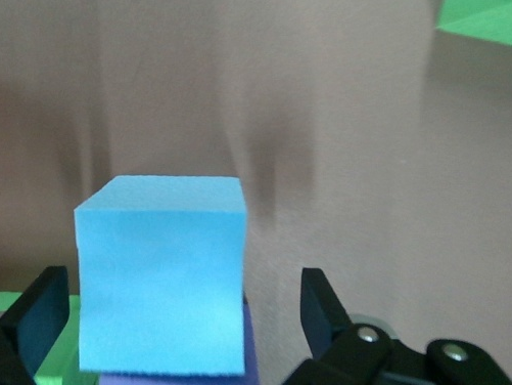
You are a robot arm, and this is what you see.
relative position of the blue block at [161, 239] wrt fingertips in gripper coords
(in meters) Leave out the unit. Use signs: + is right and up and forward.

[-0.005, 0.035, -0.035]

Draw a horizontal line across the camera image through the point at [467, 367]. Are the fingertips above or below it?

above

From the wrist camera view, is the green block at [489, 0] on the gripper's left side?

nope

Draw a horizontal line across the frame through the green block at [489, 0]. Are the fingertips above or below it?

below

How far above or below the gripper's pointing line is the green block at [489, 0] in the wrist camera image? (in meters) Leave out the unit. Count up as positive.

0.118

